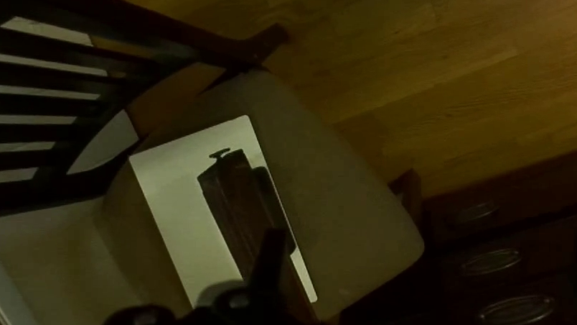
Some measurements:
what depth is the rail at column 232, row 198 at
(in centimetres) ~49.5 centimetres
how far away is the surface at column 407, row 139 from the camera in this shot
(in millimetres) ~1195 millimetres
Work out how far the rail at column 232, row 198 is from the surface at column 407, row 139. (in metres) ~0.778 metres
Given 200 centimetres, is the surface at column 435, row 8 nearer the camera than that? yep
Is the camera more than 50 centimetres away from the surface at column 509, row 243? yep
